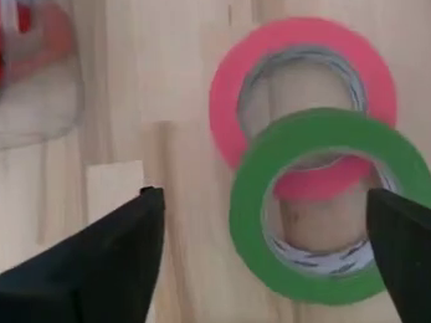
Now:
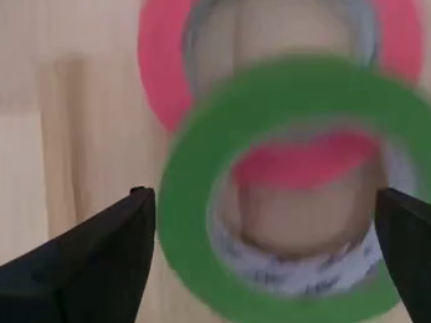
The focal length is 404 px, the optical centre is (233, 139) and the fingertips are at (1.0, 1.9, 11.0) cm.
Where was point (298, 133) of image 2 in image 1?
[317, 162]
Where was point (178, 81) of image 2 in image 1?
[236, 132]
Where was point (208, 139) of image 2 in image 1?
[260, 168]
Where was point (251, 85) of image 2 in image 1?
[284, 132]
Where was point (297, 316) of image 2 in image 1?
[329, 291]
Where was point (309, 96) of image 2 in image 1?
[321, 137]
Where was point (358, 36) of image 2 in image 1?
[353, 99]
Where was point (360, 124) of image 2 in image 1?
[356, 152]
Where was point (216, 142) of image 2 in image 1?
[265, 169]
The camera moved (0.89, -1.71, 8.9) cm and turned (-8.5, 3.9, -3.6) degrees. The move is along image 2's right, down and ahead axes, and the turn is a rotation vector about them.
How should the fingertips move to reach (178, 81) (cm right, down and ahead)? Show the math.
In image 1: (236, 132)
Lens distortion: small
Corrected for the turn = (236, 132) rotated by (8.5, -3.9, 3.6) degrees = (211, 71)
Parallax in x = 211 − 178 = 33 px
Pixels from centre = 211 − 233 = -22 px
Depth = (focal length × move right − pixels from centre × move ahead) ÷ parallax = (404 × 0.89 − (-22) × 8.9) ÷ 33 = (359.56 − (-195.8)) ÷ 33 = 555.36 ÷ 33 = 16.8 cm
Right of the camera = (x − centre x) × depth ÷ focal length = (178 − 233) × 16.8 ÷ 404 = -2.3 cm
Down from the camera = (y − centre y) × depth ÷ focal length = (81 − 139) × 16.8 ÷ 404 = -2.4 cm
From the fingertips = (right, down, depth) − fingertips = (-2.3, -2.4, 16.8) − (1.0, 1.9, 11.0) = (-3.3, -4.3, 5.8) cm
Between the fingers? no
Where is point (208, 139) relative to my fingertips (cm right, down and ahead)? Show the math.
In image 1: (260, 168)
Lens distortion: small
Corrected for the turn = (260, 168) rotated by (8.5, -3.9, 3.6) degrees = (232, 109)
Parallax in y = 109 − 139 = -30 px
Pixels from centre = 109 − 139 = -30 px
Depth = (focal length × move down − pixels from centre × move ahead) ÷ parallax = (404 × (-1.71) − (-30) × 8.9) ÷ (-30) = (-690.84 − (-267)) ÷ (-30) = -423.84 ÷ (-30) = 14.1 cm
Right of the camera = (x − centre x) × depth ÷ focal length = (208 − 233) × 14.1 ÷ 404 = -0.9 cm
Down from the camera = (y − centre y) × depth ÷ focal length = (139 − 139) × 14.1 ÷ 404 = 0.0 cm
From the fingertips = (right, down, depth) − fingertips = (-0.9, 0.0, 14.1) − (1.0, 1.9, 11.0) = (-1.9, -1.9, 3.1) cm
Between the fingers? no
